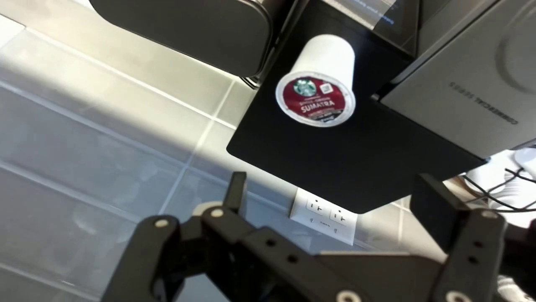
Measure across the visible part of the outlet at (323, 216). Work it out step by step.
True size ~ 12.4 cm
Opposite edges: (293, 202), (355, 231)
Size in the image = sqrt((355 - 293)**2 + (231 - 202)**2) = 68 px
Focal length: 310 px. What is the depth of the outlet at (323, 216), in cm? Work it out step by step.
Distance from the camera = focal length * true size / size in the image = 310 * 12.4 / 68 = 56.5 cm
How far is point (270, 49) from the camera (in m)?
0.379
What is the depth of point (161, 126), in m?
0.499
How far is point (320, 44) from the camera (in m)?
0.200
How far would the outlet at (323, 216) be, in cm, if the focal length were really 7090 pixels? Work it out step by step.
Distance from the camera = focal length * true size / size in the image = 7090 * 12.4 / 68 = 1292.9 cm
